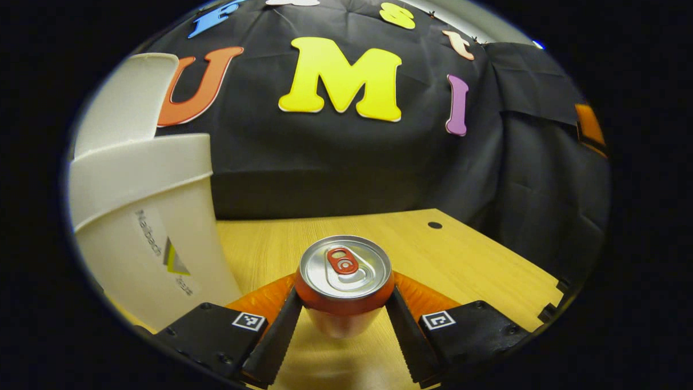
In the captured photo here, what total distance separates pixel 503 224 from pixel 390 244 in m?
0.640

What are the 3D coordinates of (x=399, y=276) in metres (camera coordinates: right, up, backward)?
(0.041, -0.071, -0.123)

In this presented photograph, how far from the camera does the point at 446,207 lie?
2.342ft

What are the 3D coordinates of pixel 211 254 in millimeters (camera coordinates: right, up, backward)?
(-146, -72, -146)

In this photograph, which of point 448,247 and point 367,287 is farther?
point 448,247

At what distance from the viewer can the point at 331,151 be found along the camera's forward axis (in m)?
0.484

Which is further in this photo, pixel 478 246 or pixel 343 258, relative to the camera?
pixel 478 246

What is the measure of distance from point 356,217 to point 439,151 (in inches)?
16.50

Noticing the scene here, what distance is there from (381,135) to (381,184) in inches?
7.01

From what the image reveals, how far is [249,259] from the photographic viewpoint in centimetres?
34.3

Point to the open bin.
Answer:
(137, 217)

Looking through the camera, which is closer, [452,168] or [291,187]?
[291,187]

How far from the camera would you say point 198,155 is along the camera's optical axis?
0.393 feet

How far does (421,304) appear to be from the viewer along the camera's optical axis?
0.271 ft

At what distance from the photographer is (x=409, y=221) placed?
0.593 m

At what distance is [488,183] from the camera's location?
0.680 meters

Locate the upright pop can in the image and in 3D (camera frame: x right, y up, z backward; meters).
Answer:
(344,285), at (-0.001, -0.062, -0.098)

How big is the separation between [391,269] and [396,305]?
2.8 centimetres

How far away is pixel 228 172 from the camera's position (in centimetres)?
40.8
